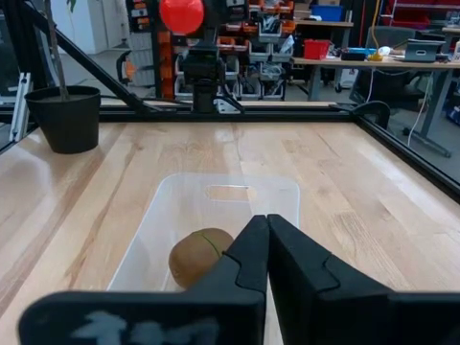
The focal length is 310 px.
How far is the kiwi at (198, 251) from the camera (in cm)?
28.7
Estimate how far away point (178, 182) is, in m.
0.472
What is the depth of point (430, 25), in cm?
354.1
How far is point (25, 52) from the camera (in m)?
0.611
